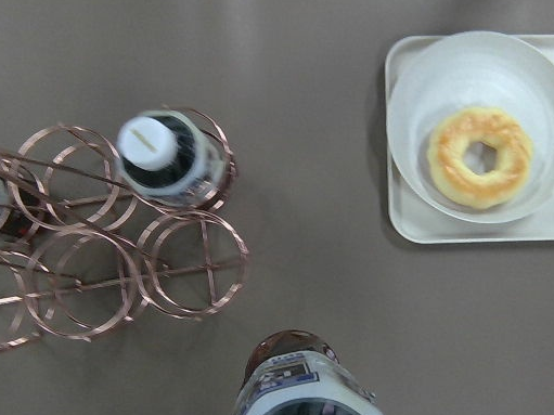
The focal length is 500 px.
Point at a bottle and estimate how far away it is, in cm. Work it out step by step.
Location: (169, 161)
Opposite edges: (135, 190), (199, 131)
Size in the image = √((199 − 135)² + (190 − 131)²) = 87 px
Physical size ≈ 5.9 cm
Distance = focal length × physical size / size in the image = 500 × 5.9 / 87 = 33.9 cm
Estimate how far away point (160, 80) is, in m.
0.520
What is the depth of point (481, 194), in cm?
49.5
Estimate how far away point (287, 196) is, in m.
0.514
